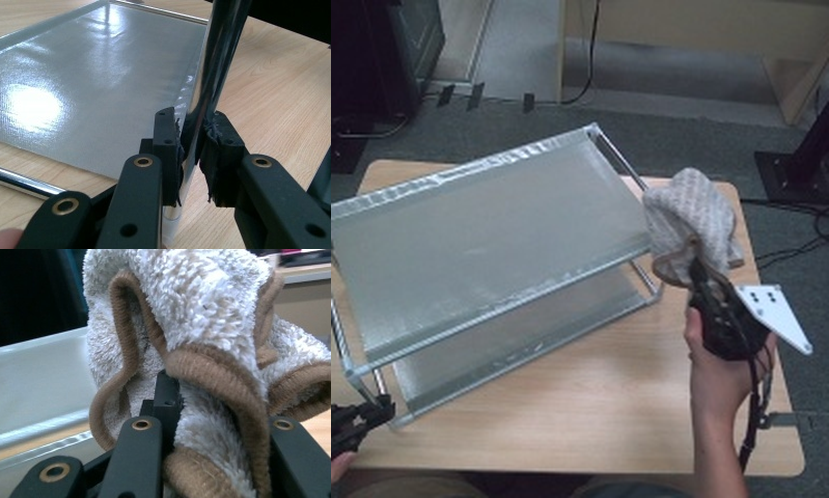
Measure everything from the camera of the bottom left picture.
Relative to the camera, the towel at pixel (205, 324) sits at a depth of 6.7 centimeters.
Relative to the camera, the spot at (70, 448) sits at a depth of 44.6 centimeters.
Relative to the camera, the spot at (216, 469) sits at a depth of 6.4 centimeters.
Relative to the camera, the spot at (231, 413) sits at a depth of 7.0 centimeters.
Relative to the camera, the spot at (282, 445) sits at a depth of 6.4 centimeters.
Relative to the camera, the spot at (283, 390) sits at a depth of 8.5 centimeters.
